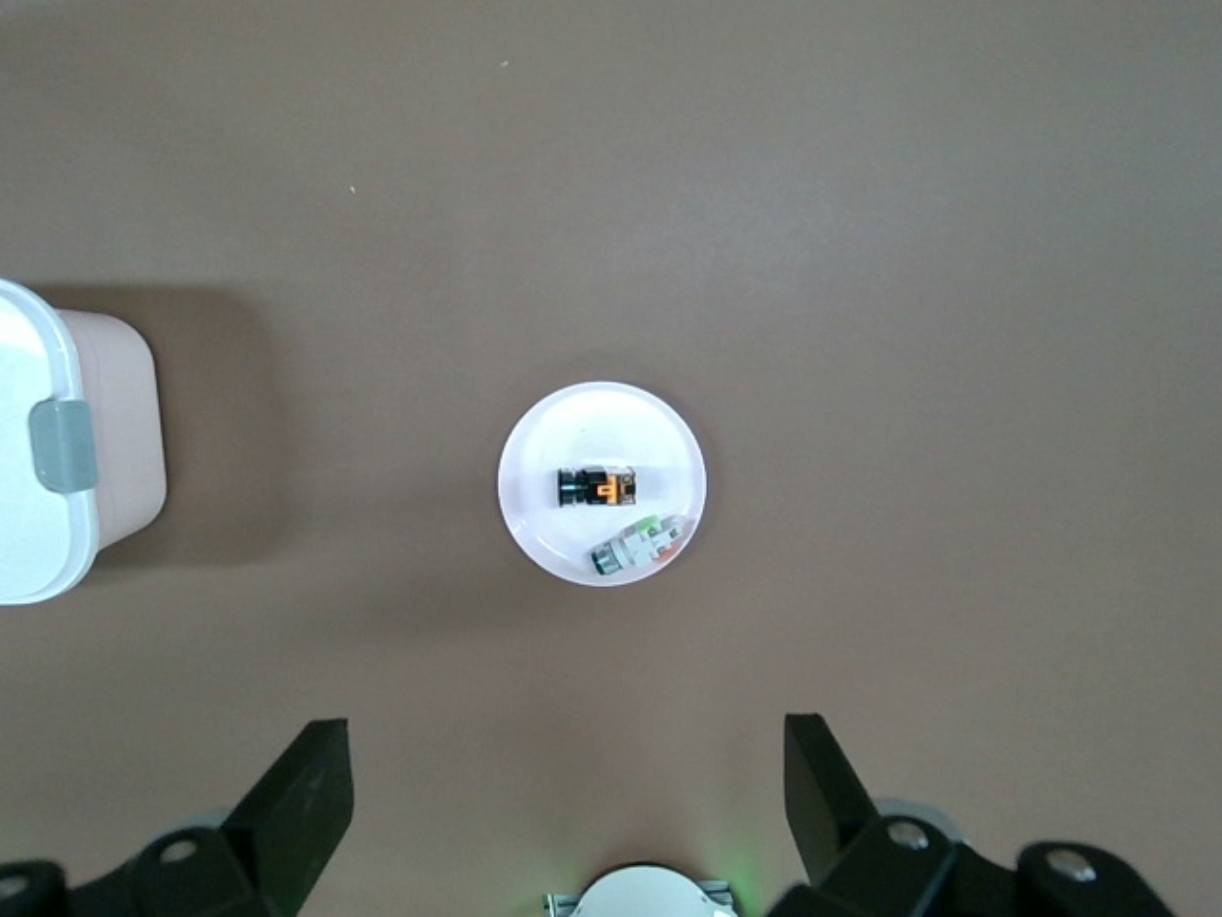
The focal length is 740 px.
### Do you know how wide the white plate at (587, 425) is?
18.4 centimetres

